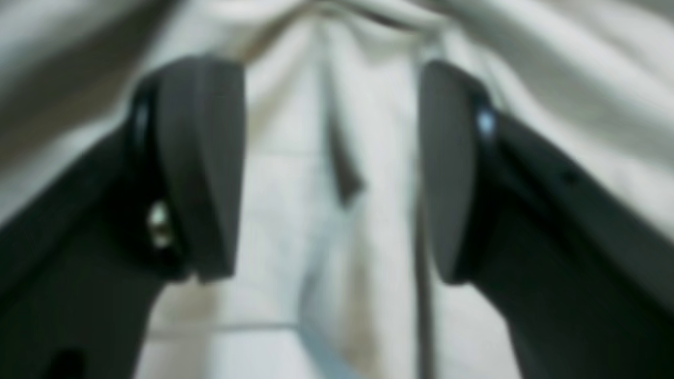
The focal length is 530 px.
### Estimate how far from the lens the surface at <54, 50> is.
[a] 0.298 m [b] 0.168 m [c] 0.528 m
b

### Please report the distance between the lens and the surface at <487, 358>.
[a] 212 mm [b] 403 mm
a

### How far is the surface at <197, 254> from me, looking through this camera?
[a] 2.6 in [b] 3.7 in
b

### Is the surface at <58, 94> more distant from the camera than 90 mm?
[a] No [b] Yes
b

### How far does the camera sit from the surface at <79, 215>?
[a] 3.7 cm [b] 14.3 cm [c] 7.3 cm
c

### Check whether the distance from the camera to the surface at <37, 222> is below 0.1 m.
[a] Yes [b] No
a

